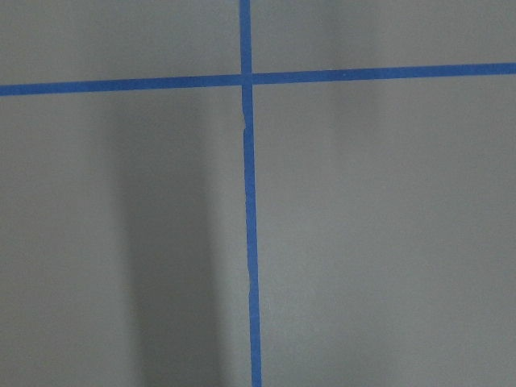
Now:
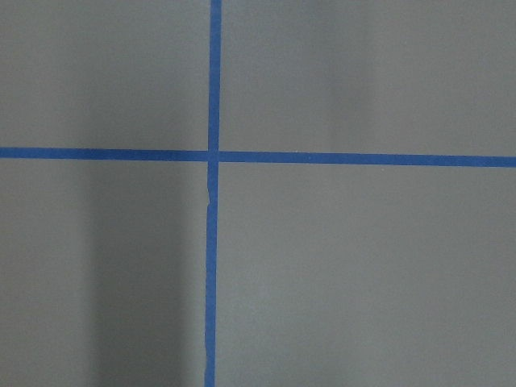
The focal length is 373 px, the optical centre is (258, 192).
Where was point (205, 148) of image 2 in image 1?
[239, 72]
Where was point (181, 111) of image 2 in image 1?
[211, 35]
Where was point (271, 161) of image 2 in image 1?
[305, 81]
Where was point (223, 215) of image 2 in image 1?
[259, 139]
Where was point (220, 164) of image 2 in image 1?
[254, 86]
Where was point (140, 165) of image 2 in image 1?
[174, 93]
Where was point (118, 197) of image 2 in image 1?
[155, 127]
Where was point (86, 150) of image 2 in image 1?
[121, 81]
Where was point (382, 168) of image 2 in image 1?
[422, 81]
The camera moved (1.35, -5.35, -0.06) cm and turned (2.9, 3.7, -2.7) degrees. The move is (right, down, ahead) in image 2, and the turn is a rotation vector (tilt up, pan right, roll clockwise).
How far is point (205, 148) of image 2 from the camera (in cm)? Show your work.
Same point in image 1: (239, 72)
Lens distortion: small
Corrected for the turn = (239, 72) rotated by (-2.9, -3.7, 2.7) degrees = (220, 91)
Shift in y = 91 - 148 = -57 px
Pixels from centre = 91 - 192 = -101 px
Depth = (focal length · move down - pixels from centre · move ahead) / shift = (373 · (-5.35) - (-101) · (-0.06)) / (-57) = (-1995.55 - 6.06) / (-57) = -2001.61 / (-57) = 35.1 cm
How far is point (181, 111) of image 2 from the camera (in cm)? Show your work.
Same point in image 1: (211, 35)
Lens distortion: small
Corrected for the turn = (211, 35) rotated by (-2.9, -3.7, 2.7) degrees = (194, 53)
Shift in y = 53 - 111 = -58 px
Pixels from centre = 53 - 192 = -139 px
Depth = (focal length · move down - pixels from centre · move ahead) / shift = (373 · (-5.35) - (-139) · (-0.06)) / (-58) = (-1995.55 - 8.34) / (-58) = -2003.89 / (-58) = 34.5 cm
